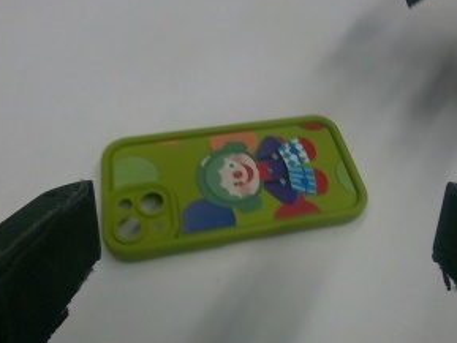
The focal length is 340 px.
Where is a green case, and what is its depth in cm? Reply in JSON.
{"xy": [211, 187], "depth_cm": 19.8}
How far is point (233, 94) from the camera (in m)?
0.253
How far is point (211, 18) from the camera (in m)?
0.299
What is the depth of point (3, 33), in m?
0.273
